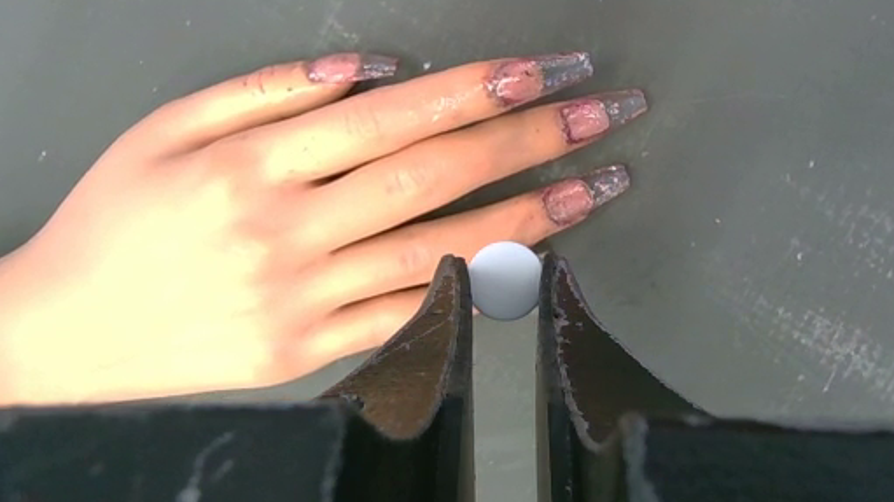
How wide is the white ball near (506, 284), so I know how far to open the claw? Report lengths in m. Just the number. 0.013
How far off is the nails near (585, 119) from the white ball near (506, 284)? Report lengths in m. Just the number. 0.059
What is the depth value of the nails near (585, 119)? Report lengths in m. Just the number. 0.175
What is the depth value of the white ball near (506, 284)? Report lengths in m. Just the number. 0.131
